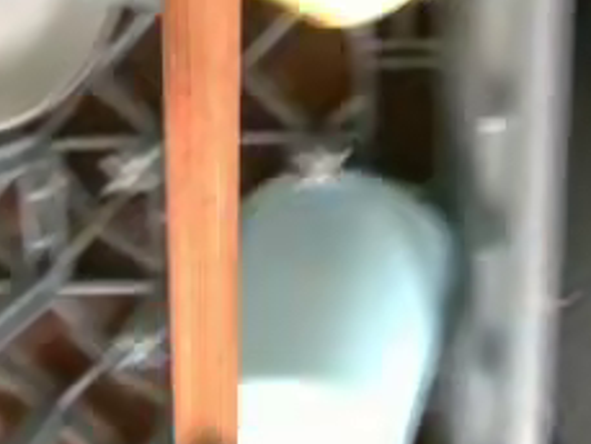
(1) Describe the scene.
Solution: A blurry close-up shows a grey rack with crossing bars and a light blue, rounded cup-like item resting on it. An orange-brown strip that looks like wood runs vertically across the view. Parts of a whitish rounded item and a yellow one show at the top, and a grey edge runs down the right side.
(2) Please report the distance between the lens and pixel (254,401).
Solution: 21.9 centimeters.
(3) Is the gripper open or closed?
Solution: Can't tell from this view
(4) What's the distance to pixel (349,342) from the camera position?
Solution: 22.3 centimeters.
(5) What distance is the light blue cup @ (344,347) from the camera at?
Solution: 22.2 centimeters.
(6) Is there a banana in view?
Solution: No, there is no banana in view.
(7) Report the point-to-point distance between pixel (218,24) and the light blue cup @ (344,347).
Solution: 14.9 centimeters.
